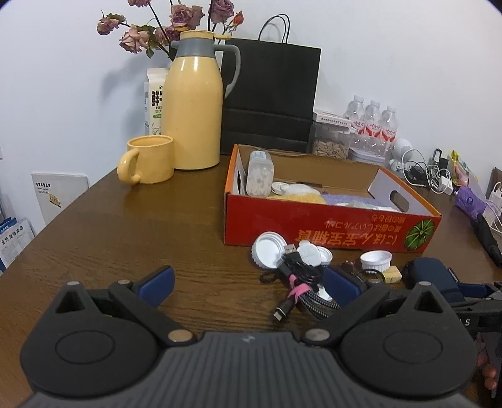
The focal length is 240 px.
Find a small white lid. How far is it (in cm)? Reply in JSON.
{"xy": [309, 252], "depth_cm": 23.6}
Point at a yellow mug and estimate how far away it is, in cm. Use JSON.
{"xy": [147, 162], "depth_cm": 40.1}
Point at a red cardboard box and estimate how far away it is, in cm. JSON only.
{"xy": [408, 230], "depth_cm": 27.9}
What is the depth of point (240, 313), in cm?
20.3
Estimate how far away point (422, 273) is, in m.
0.221
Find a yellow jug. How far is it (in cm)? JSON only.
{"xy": [192, 92], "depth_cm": 42.2}
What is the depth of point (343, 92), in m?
0.631
